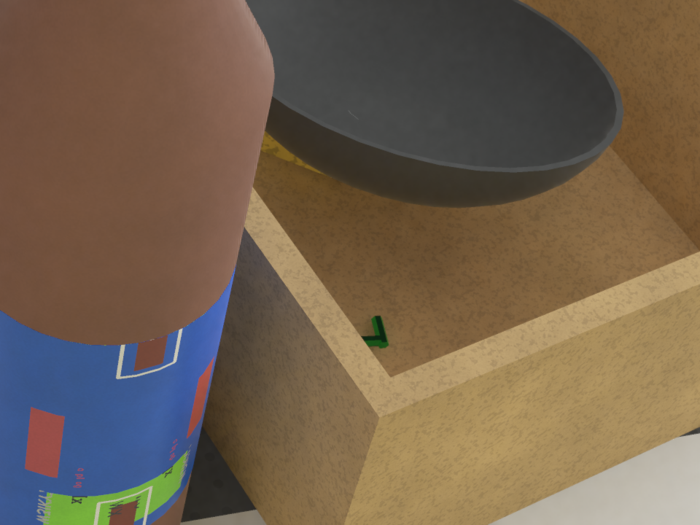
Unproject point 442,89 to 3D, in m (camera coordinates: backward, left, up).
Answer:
(-0.845, -0.040, 0.075)

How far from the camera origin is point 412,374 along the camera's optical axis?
64.7 cm

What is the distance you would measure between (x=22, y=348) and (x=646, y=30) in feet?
1.207

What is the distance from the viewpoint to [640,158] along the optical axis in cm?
88.6

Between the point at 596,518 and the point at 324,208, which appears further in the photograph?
the point at 324,208

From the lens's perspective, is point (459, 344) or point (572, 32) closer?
point (459, 344)

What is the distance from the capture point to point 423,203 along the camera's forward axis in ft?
2.449

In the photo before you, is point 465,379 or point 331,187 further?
point 331,187

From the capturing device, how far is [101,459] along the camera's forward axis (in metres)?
0.635

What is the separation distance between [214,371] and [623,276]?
8.20 inches

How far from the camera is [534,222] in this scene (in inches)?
33.99

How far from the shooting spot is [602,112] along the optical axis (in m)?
0.800

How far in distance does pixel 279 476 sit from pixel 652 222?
24.7cm

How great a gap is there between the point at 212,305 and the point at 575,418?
0.596ft

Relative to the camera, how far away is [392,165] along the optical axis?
71.6 cm

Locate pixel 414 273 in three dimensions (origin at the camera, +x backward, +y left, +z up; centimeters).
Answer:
(-83.2, -2.7, -0.5)

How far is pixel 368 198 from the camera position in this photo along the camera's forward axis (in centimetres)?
85.5

